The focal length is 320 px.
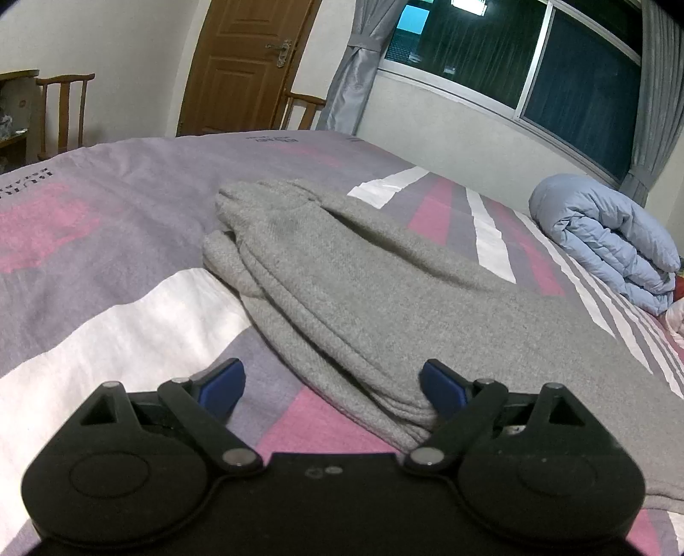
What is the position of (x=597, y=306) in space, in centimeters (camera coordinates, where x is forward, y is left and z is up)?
(40.6, -44.4, -2.5)

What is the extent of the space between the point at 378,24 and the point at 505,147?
913 mm

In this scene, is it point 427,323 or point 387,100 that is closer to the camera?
point 427,323

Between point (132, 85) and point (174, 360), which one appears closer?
point (174, 360)

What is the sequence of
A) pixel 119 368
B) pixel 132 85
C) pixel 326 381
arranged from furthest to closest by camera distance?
pixel 132 85
pixel 326 381
pixel 119 368

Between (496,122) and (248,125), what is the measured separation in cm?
140.2

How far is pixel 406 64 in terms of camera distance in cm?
137.4

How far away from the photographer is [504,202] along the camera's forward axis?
1.477 metres

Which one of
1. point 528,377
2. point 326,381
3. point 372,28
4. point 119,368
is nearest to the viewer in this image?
point 119,368

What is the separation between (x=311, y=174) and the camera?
1.531ft

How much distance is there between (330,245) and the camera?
0.665 ft

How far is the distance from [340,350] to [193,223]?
167 mm

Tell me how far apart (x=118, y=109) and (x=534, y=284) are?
2.163 m

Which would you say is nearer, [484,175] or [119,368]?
[119,368]

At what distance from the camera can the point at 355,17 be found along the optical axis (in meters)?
1.192

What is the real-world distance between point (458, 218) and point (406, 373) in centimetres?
45.3

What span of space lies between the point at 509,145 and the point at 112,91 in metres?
2.259

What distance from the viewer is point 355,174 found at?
0.564 metres

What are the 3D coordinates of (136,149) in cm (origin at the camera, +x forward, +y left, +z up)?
(33.6, 26.8, 19.0)

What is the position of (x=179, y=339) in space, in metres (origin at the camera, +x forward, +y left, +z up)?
(0.138, 0.075, -0.023)

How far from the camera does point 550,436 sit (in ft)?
0.189

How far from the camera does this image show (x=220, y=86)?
5.268 feet

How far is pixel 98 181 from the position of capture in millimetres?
237
